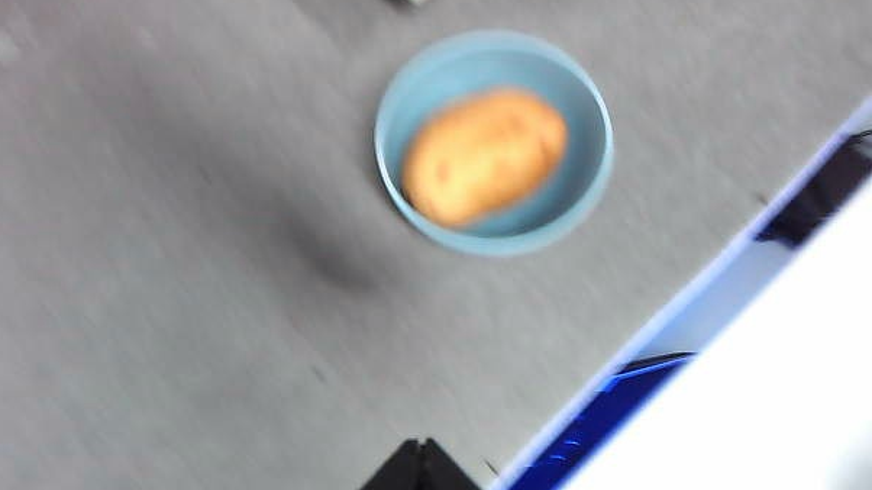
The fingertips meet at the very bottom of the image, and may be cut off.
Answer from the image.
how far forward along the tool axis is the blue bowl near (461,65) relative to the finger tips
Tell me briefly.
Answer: 280 millimetres more.
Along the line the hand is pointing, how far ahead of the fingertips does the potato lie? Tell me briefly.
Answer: Around 256 millimetres to go.
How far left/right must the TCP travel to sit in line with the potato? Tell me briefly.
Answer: It comes to 38 millimetres to the right.
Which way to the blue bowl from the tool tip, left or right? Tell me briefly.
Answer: It's right for the blue bowl.
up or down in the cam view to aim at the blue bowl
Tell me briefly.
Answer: Looks like up.
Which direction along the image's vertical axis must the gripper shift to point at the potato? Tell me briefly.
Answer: Up.
